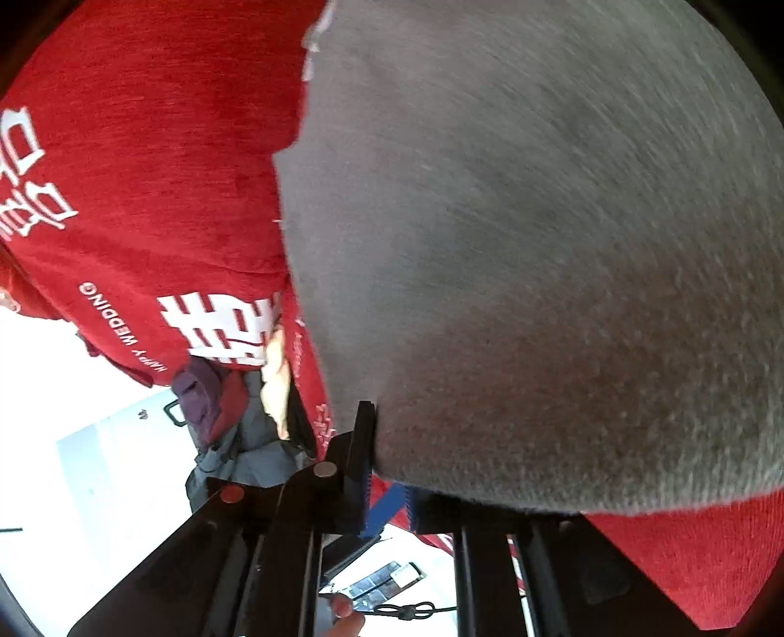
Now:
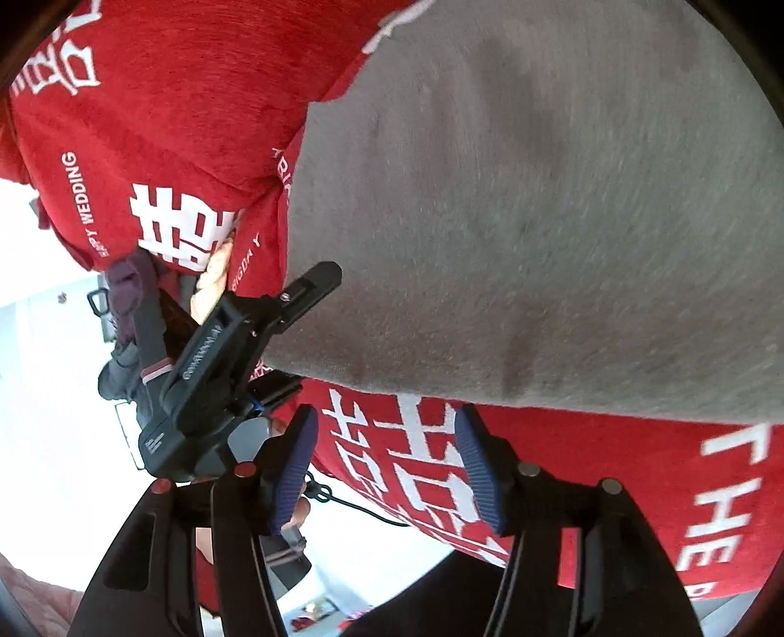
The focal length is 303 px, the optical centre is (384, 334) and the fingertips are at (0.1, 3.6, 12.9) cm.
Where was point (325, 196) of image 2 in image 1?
[321, 248]
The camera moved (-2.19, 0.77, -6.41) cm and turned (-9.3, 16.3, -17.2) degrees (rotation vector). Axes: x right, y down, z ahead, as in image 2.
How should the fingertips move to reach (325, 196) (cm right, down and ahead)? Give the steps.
In image 1: (321, 248)
Lens distortion: small
With the camera's turn undone = (321, 248) rotated by (9.3, -16.3, 17.2) degrees = (259, 148)
Disparity in x = 259 - 325 = -66 px
Pixels from centre = 259 - 384 = -125 px
Depth = (focal length * move right - pixels from centre * move ahead) / disparity = (303 * (-2.19) - (-125) * (-6.41)) / (-66) = (-663.57 - 801.25) / (-66) = -1464.82 / (-66) = 22.2 cm
Right of the camera ≈ -4.8 cm
Down from the camera ≈ -11.0 cm
From the fingertips = (right, down, depth) - fingertips = (-4.8, -11.0, 22.2) - (0.1, 3.6, 12.9) = (-4.9, -14.6, 9.3) cm
Would the fingertips close on that exact spot? no
